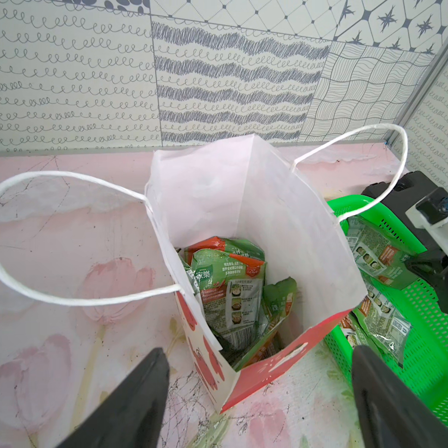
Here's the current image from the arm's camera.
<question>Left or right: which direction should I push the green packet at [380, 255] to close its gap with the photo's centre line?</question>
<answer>left</answer>
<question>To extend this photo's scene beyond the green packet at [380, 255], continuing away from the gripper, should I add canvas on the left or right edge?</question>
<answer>right</answer>
